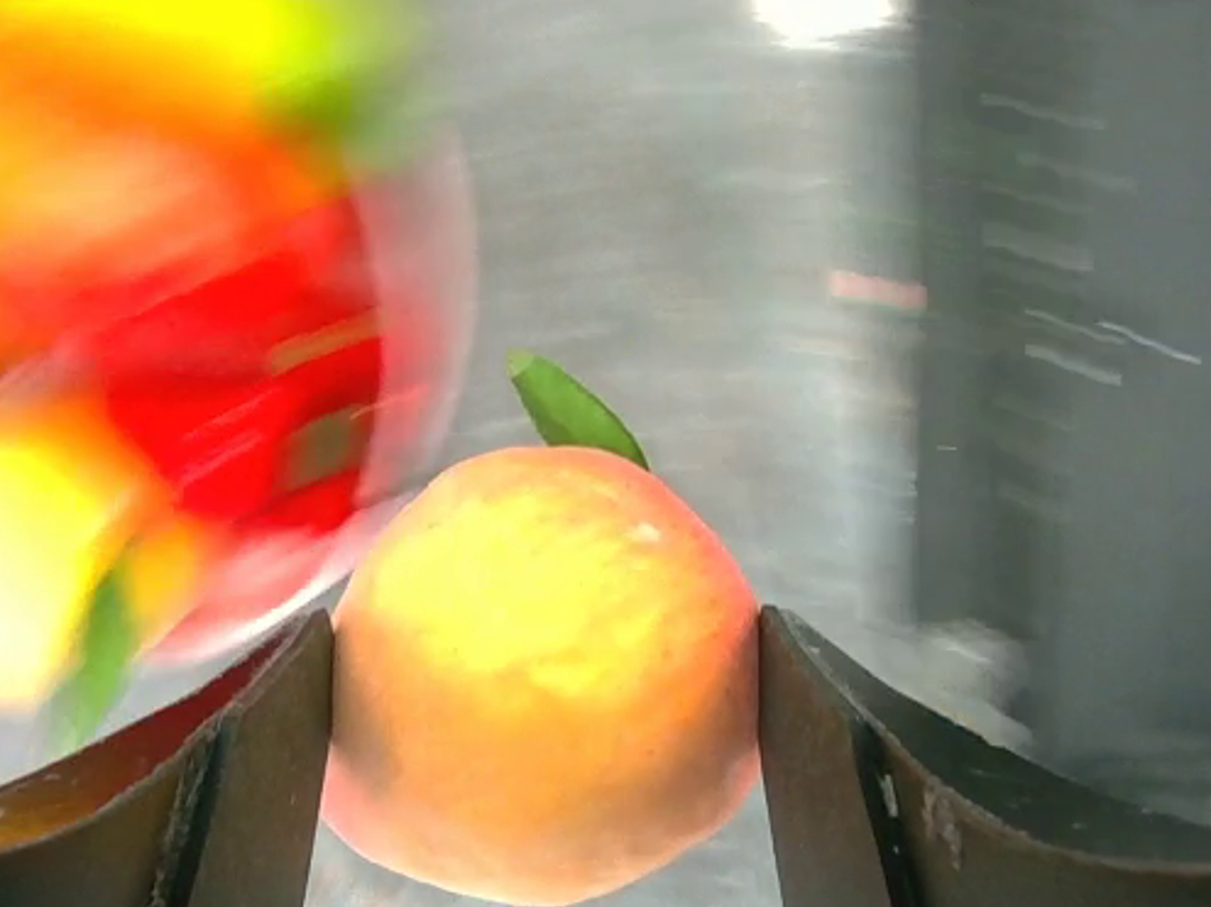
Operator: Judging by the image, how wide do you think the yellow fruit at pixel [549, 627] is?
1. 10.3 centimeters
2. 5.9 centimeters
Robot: 2
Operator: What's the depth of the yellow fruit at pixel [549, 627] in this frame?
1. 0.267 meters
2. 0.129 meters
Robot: 2
